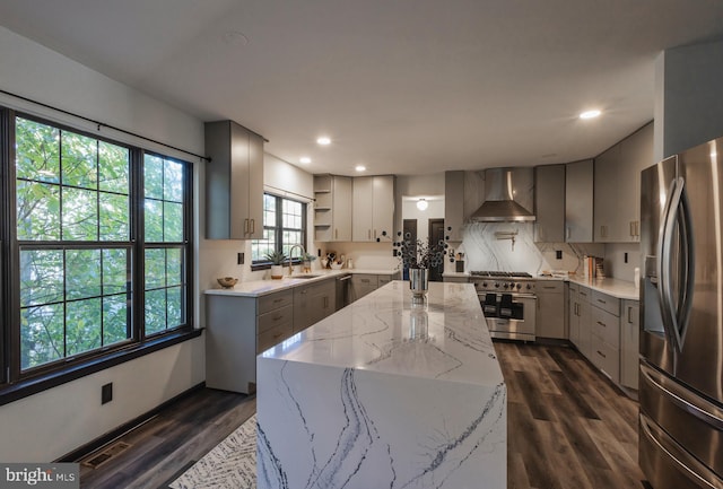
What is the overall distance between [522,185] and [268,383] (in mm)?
4624

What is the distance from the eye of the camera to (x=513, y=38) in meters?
1.76

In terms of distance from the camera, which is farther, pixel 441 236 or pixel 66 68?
pixel 441 236

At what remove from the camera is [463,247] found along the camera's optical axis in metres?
5.18

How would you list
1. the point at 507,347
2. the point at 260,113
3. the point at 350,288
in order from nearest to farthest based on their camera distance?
the point at 260,113, the point at 507,347, the point at 350,288

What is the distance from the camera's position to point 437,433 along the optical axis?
41.8 inches

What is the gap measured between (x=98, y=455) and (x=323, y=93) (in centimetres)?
285

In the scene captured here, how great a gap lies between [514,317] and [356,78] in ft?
12.1

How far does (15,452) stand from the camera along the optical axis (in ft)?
5.73

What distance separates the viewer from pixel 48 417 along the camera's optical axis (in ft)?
6.19

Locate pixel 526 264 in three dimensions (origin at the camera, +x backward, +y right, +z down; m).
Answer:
(-4.95, 2.51, 0.31)

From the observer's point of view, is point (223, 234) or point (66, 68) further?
point (223, 234)

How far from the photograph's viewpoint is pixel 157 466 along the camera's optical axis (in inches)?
77.7

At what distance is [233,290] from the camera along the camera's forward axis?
3068mm

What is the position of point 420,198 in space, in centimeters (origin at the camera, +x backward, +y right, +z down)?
(-562, 102, -80)

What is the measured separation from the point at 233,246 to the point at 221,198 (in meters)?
0.65

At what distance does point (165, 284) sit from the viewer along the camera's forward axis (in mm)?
2812

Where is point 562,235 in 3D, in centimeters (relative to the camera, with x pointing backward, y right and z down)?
(-455, 279, -13)

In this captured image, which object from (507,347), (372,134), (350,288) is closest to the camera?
(372,134)

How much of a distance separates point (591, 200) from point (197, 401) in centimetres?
505

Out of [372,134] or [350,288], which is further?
[350,288]

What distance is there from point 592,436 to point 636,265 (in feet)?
7.61

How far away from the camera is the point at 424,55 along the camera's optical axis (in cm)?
192
